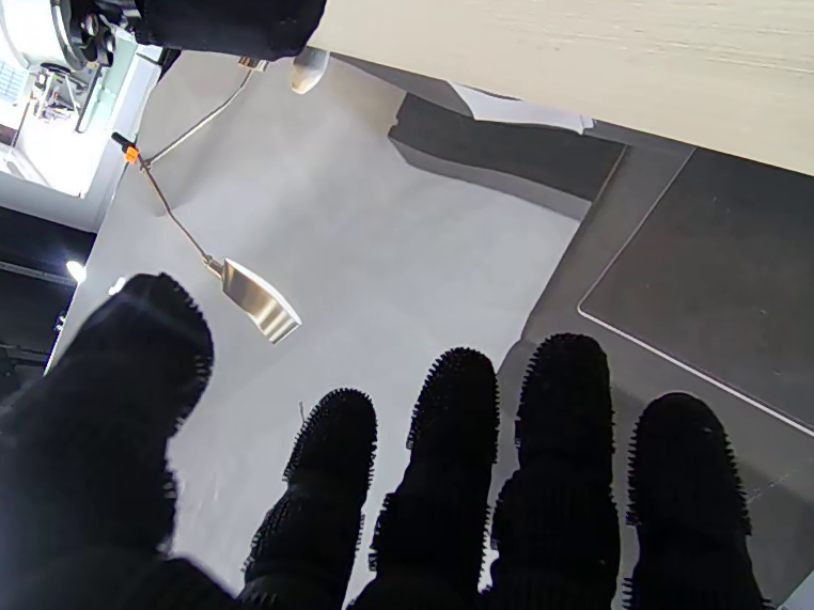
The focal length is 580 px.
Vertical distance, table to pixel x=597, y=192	4 cm
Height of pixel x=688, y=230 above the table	4 cm
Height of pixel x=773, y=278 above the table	6 cm
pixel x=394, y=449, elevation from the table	37 cm
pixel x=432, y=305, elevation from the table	22 cm
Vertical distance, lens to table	15 cm
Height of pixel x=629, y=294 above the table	11 cm
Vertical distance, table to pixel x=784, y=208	0 cm
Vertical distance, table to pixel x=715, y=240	4 cm
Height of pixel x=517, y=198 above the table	7 cm
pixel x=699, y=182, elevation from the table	0 cm
